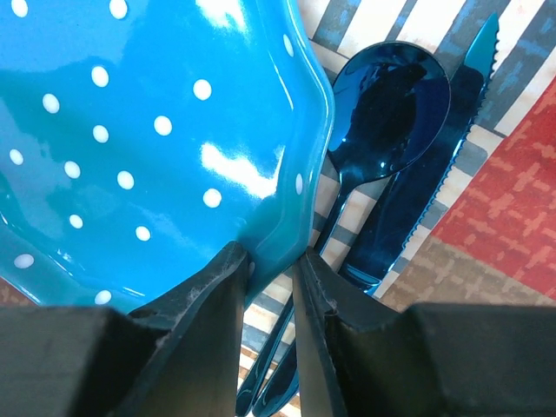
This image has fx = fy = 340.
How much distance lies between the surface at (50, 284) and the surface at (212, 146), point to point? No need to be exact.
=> 12cm.
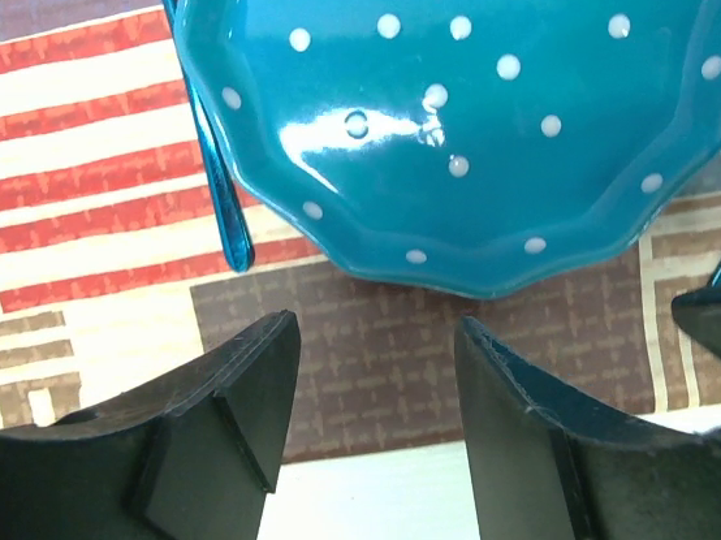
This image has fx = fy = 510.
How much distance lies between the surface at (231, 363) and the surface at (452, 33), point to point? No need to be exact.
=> 14cm.
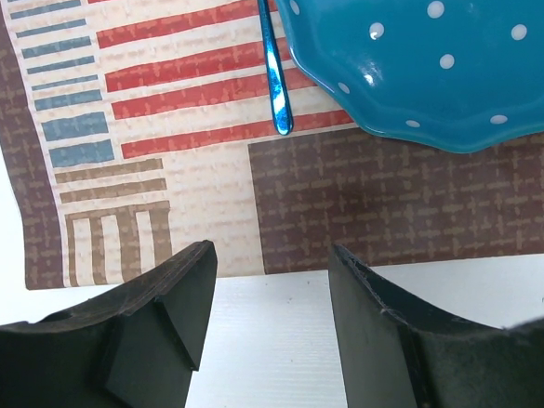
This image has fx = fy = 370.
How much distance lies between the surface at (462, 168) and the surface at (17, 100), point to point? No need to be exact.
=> 28cm.
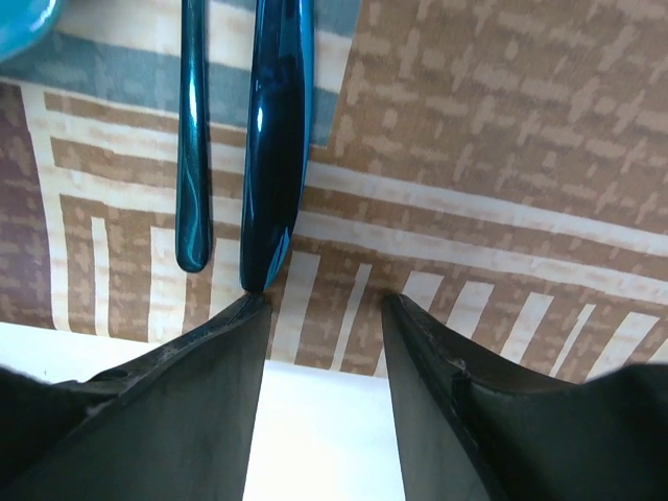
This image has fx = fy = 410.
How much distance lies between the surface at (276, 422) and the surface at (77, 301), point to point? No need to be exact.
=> 10cm.
